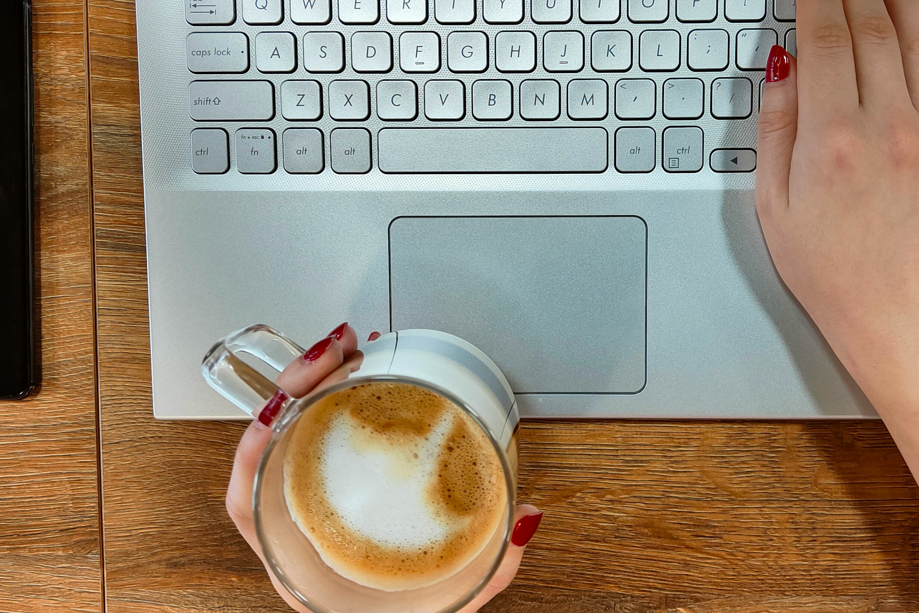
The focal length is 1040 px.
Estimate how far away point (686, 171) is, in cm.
40.9
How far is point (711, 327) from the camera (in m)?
0.418
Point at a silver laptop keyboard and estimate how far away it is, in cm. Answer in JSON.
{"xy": [523, 29], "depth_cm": 40.5}
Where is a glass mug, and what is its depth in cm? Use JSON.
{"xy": [378, 364], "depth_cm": 35.1}
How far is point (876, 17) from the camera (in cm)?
39.4
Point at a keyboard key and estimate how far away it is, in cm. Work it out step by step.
Location: (494, 149)
Edges: (377, 149), (607, 146)
Size in the image = sqrt((607 - 377)^2 + (149 - 146)^2) = 230 px
True size: about 9.0 cm
Distance from the camera = focal length * true size / size in the image = 1040 * 9.0 / 230 = 40.7 cm
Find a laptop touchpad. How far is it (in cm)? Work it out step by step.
Location: (531, 294)
Edges: (393, 255), (644, 327)
Size in the image = sqrt((644 - 393)^2 + (327 - 255)^2) = 261 px
True size: about 10.5 cm
Distance from the camera = focal length * true size / size in the image = 1040 * 10.5 / 261 = 41.8 cm
